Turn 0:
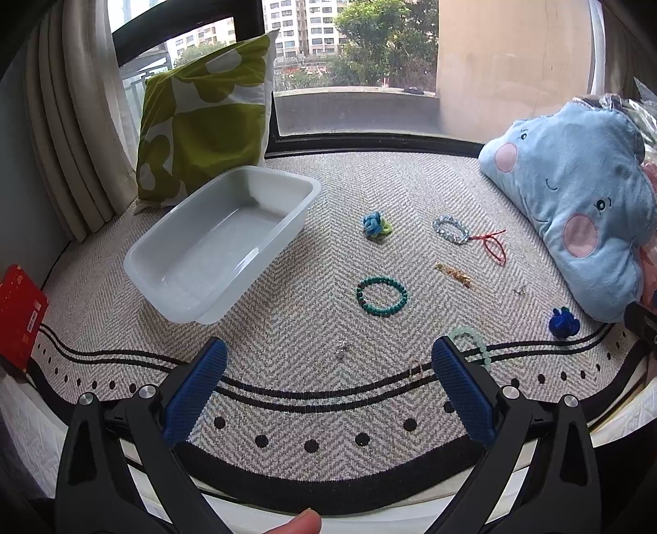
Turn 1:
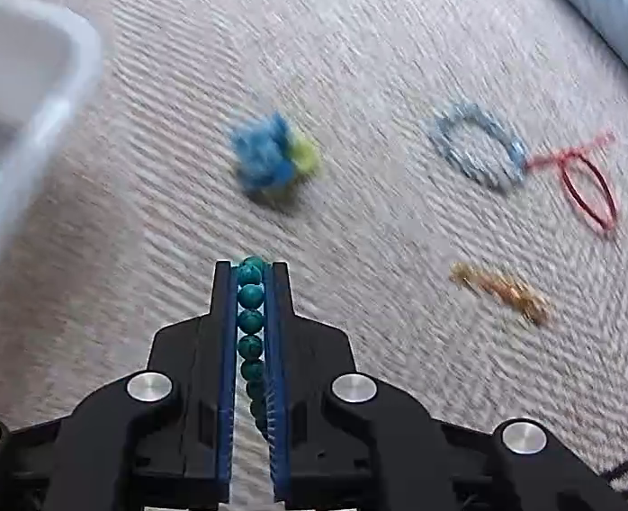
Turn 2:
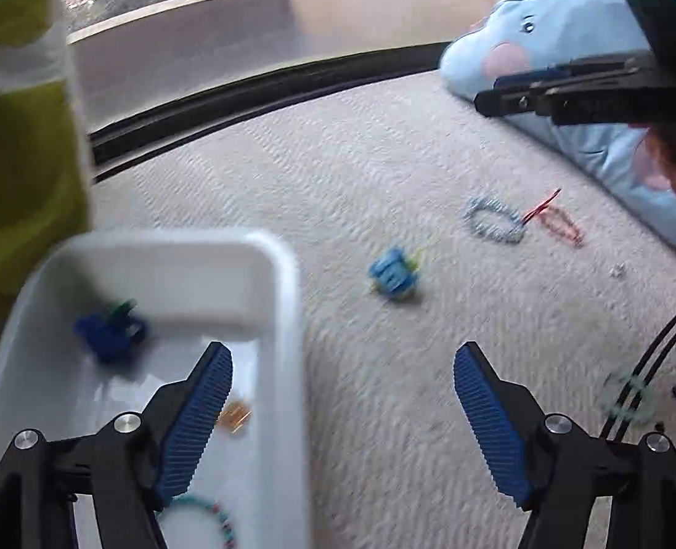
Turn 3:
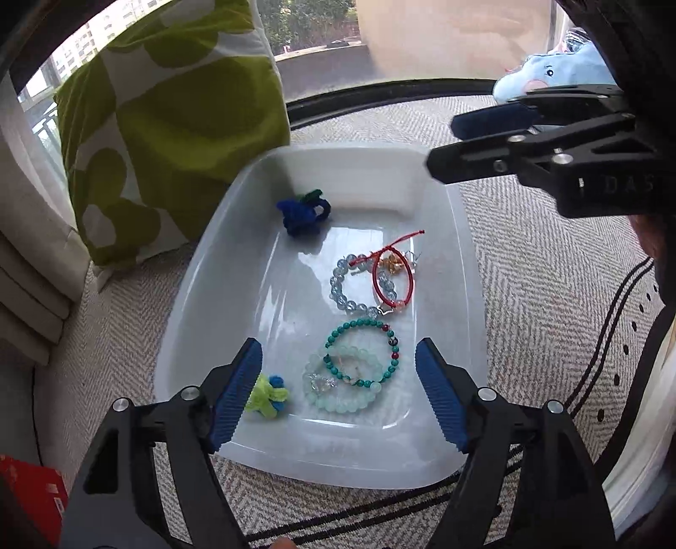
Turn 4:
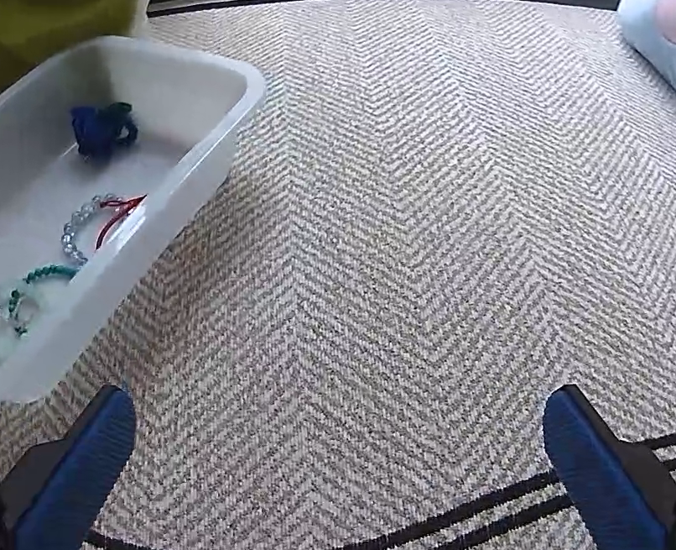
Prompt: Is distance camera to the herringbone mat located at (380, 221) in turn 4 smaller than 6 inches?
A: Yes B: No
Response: B

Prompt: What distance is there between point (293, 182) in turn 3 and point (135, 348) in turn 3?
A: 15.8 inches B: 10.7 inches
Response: B

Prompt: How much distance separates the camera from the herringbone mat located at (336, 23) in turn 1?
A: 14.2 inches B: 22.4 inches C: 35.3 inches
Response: A

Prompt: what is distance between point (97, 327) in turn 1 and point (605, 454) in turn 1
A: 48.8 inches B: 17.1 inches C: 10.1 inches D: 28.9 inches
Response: C

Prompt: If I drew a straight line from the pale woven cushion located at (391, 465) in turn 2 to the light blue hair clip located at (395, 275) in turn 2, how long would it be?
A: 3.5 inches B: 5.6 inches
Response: B

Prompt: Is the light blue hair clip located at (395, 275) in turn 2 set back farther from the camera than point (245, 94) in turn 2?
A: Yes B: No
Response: B

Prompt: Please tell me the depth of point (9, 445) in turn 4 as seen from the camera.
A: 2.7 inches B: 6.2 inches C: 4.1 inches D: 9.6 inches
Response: D

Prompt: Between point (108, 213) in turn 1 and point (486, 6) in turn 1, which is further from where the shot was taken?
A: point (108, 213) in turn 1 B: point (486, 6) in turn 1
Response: B

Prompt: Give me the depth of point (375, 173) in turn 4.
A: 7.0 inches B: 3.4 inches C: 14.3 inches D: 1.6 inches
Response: C

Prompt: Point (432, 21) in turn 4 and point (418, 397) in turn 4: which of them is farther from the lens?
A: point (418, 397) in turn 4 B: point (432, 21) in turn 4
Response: B

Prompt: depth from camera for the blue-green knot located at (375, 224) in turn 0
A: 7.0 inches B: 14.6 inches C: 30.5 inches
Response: B

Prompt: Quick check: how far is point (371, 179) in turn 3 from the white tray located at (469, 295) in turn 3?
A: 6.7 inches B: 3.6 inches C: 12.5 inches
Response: A

